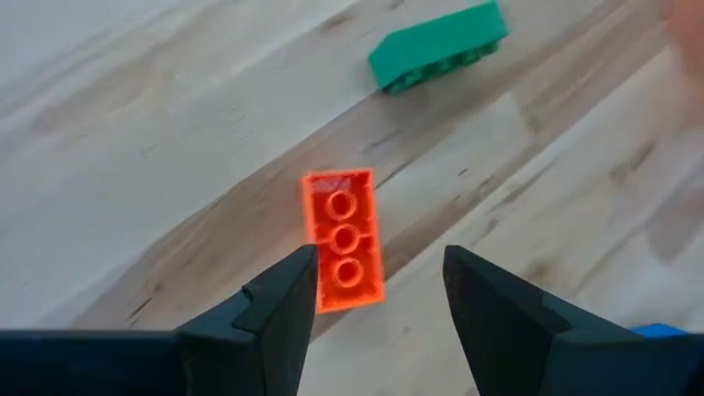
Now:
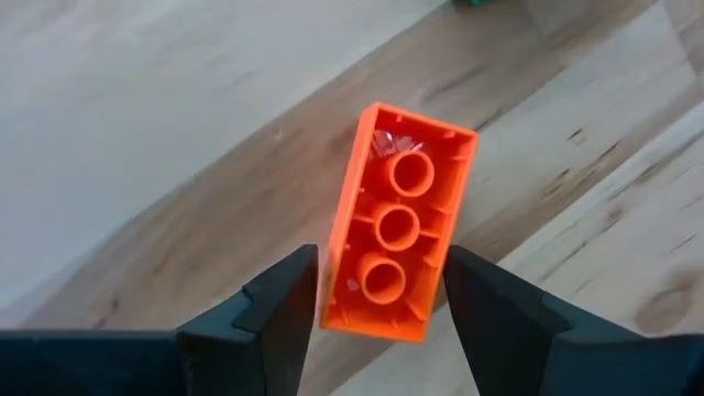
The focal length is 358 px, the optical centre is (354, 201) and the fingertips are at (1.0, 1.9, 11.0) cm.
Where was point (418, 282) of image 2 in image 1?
[369, 266]
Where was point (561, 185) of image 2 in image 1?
[456, 204]
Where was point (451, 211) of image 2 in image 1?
[372, 217]
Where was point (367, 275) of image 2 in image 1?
[337, 273]
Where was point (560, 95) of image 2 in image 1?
[451, 147]
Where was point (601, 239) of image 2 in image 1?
[485, 239]
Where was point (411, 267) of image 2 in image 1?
[363, 258]
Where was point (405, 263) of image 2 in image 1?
[358, 257]
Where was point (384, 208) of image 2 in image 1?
[333, 230]
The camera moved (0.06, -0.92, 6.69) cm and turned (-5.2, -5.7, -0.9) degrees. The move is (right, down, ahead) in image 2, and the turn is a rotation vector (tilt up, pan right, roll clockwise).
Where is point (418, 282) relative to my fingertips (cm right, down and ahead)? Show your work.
In image 1: (369, 266)
Lens distortion: small
With the camera's turn undone = (369, 266) rotated by (5.2, 5.7, 0.9) degrees = (404, 234)
Disparity in y = 234 − 282 = -48 px
Pixels from centre = 234 − 201 = 33 px
Depth = (focal length × move down − pixels from centre × move ahead) ÷ disparity = (358 × (-0.92) − 33 × 6.69) ÷ (-48) = (-329.36 − 220.77) ÷ (-48) = -550.13 ÷ (-48) = 11.5 cm
Right of the camera = (x − centre x) × depth ÷ focal length = (418 − 354) × 11.5 ÷ 358 = 2.1 cm
Down from the camera = (y − centre y) × depth ÷ focal length = (282 − 201) × 11.5 ÷ 358 = 2.6 cm
From the fingertips = (right, down, depth) − fingertips = (2.1, 2.6, 11.5) − (1.0, 1.9, 11.0) = (1.1, 0.7, 0.5) cm
Would the fingertips close on that exact spot? yes
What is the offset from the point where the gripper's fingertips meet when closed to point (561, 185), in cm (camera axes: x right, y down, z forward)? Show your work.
In image 1: (456, 204)
Lens distortion: small
With the camera's turn undone = (456, 204) rotated by (5.2, 5.7, 0.9) degrees = (496, 173)
Disparity in x = 496 − 561 = -65 px
Pixels from centre = 496 − 354 = 142 px
Depth = (focal length × move right − pixels from centre × move ahead) ÷ disparity = (358 × 0.06 − 142 × 6.69) ÷ (-65) = (21.48 − 949.98) ÷ (-65) = -928.5 ÷ (-65) = 14.3 cm
Right of the camera = (x − centre x) × depth ÷ focal length = (561 − 354) × 14.3 ÷ 358 = 8.3 cm
Down from the camera = (y − centre y) × depth ÷ focal length = (185 − 201) × 14.3 ÷ 358 = -0.6 cm
From the fingertips = (right, down, depth) − fingertips = (8.3, -0.6, 14.3) − (1.0, 1.9, 11.0) = (7.3, -2.5, 3.3) cm
Would the fingertips close on that exact spot? no
